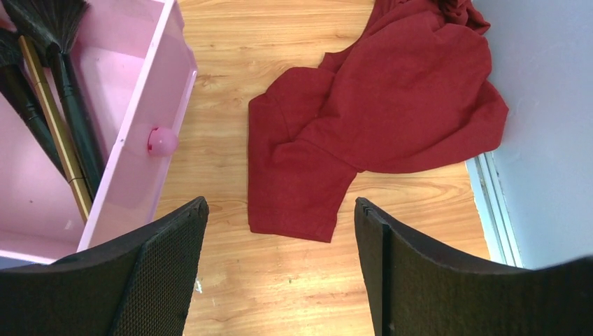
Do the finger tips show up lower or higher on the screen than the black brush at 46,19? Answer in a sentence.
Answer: The finger tips are lower in the frame.
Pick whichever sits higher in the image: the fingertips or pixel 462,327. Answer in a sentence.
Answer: The fingertips are higher in the image.
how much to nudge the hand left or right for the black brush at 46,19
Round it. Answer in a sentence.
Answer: It comes to 15 centimeters left.
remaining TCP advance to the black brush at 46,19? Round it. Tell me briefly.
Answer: Roughly 11 centimeters.
